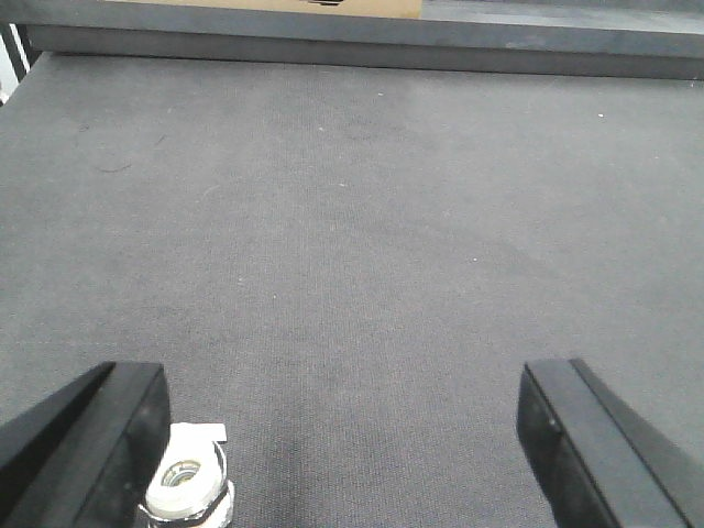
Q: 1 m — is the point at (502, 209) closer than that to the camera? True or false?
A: True.
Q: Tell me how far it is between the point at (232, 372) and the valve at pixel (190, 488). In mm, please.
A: ~145 mm
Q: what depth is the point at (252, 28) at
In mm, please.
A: About 765 mm from the camera.
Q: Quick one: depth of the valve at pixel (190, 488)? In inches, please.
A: Approximately 11.4 in.
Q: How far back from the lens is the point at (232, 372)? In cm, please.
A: About 43.3 cm from the camera.
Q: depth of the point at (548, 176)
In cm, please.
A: Approximately 66.8 cm.
